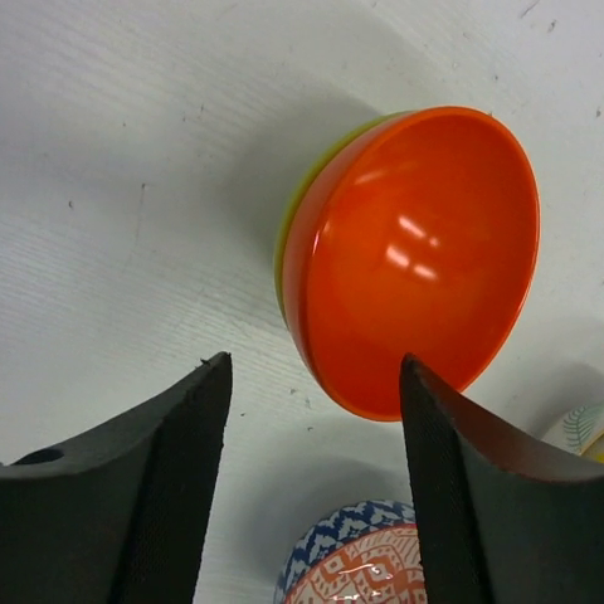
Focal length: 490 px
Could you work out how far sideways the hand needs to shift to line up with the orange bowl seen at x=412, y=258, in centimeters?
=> right 4.2 centimeters
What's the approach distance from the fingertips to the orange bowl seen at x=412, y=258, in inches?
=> ~3.2 inches
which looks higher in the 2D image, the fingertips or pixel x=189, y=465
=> the fingertips
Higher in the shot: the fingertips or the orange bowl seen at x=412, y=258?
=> the orange bowl seen at x=412, y=258
